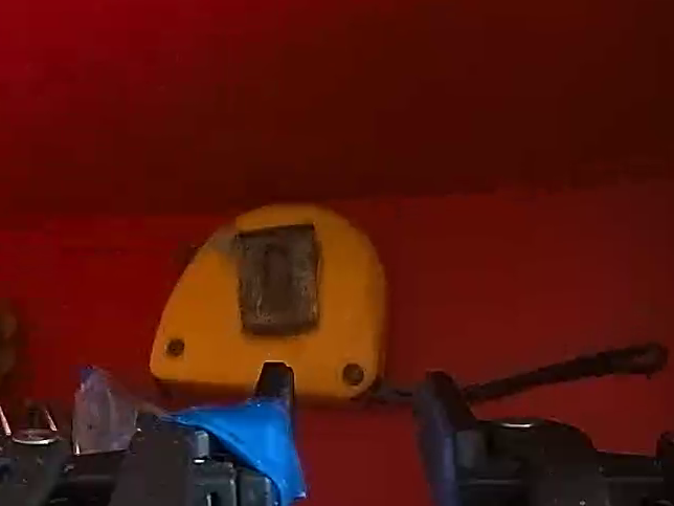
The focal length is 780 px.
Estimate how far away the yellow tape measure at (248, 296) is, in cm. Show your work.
Physical size ≈ 5.8 cm
Edges: (174, 291), (384, 307)
Size in the image = √((384 − 174)² + (307 − 291)²) = 211 px
Distance = focal length × physical size ÷ size in the image = 780 × 5.8 ÷ 211 = 21.4 cm
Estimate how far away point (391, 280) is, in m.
0.217
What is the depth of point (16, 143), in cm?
20.4
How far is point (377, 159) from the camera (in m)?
0.208
